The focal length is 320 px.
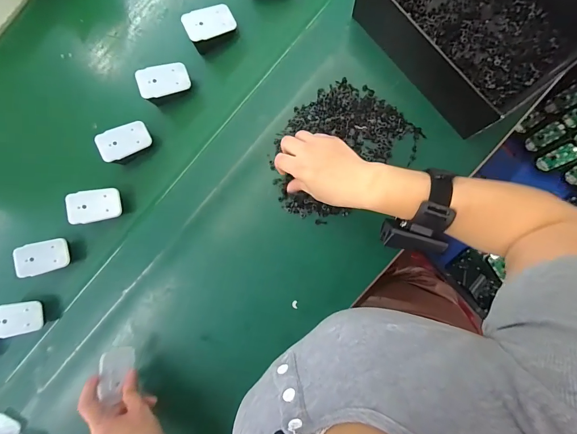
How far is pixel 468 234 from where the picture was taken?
33.6 cm

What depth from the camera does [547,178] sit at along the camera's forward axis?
0.638 metres

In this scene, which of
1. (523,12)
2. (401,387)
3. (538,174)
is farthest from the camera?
(538,174)

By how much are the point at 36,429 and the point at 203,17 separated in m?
0.602

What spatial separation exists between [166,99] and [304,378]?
1.387 ft

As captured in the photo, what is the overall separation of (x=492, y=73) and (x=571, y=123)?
318 mm

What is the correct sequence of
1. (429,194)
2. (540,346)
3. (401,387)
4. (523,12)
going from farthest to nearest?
(523,12)
(429,194)
(401,387)
(540,346)

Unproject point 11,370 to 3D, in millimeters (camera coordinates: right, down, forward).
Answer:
(-401, 221, 448)

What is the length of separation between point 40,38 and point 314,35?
49.9 centimetres

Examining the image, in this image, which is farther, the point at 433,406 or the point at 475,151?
the point at 475,151

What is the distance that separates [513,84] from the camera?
42.2 cm

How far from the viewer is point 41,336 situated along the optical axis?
0.439 meters

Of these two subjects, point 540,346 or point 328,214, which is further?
point 328,214

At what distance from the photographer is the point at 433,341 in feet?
0.822

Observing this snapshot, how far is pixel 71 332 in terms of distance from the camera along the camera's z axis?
0.448m

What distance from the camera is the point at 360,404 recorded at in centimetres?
22.5

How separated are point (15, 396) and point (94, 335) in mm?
142

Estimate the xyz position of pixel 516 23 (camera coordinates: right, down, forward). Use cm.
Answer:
(29.2, -24.9, 42.6)

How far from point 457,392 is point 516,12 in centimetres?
47.0

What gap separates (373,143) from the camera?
17.29 inches

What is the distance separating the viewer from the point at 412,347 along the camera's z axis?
252 mm

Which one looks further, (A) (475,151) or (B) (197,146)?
(B) (197,146)

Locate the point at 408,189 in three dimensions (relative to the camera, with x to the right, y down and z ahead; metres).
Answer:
(0.120, -0.028, 0.330)
